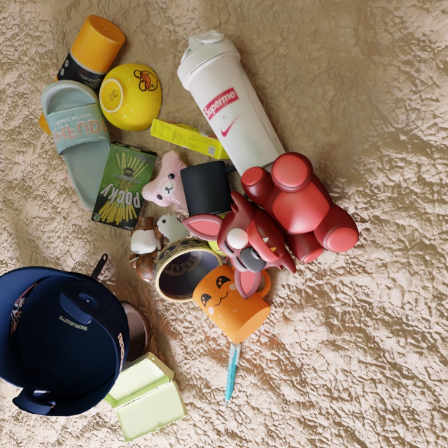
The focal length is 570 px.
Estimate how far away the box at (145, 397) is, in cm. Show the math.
Edges: (108, 404), (172, 371)
Physical size across the line of sight ≈ 13.5 cm
Size in the image = √((172 - 108)² + (404 - 371)²) = 72 px
Depth = focal length · physical size / size in the image = 570 · 13.5 / 72 = 106.9 cm
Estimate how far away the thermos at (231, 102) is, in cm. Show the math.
Edges: (194, 35), (260, 167)
Physical size across the line of sight ≈ 21.5 cm
Size in the image = √((260 - 194)² + (167 - 35)²) = 148 px
Depth = focal length · physical size / size in the image = 570 · 21.5 / 148 = 82.8 cm
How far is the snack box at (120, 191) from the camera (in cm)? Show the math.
Edges: (135, 146), (113, 226)
Physical size across the line of sight ≈ 14.6 cm
Size in the image = √((135 - 113)² + (226 - 146)²) = 83 px
Depth = focal length · physical size / size in the image = 570 · 14.6 / 83 = 100.3 cm
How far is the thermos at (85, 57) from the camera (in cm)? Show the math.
Edges: (109, 20), (77, 81)
Physical size across the line of sight ≈ 12.7 cm
Size in the image = √((109 - 77)² + (81 - 20)²) = 69 px
Depth = focal length · physical size / size in the image = 570 · 12.7 / 69 = 104.9 cm
